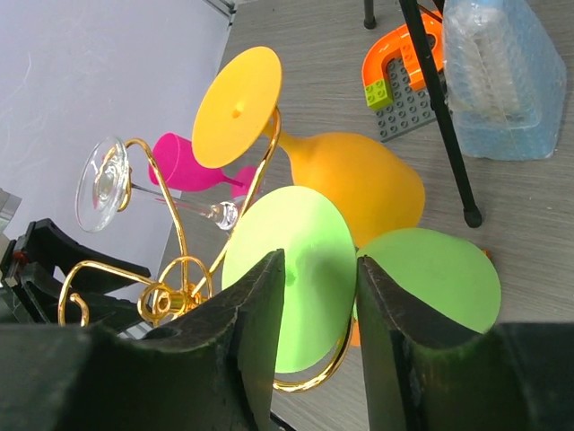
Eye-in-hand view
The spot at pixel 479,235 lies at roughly 42.7 centimeters from the camera.
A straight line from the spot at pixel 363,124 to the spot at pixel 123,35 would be 52.9 centimeters long.
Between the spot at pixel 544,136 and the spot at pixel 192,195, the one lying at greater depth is the spot at pixel 192,195.
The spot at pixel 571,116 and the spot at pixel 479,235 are 16.0 centimeters apart.
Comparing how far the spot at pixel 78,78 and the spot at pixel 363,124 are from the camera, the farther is the spot at pixel 78,78.
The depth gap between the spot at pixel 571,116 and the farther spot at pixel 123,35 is 40.0 centimeters.
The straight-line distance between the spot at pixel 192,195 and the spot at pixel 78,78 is 29.2 centimeters.
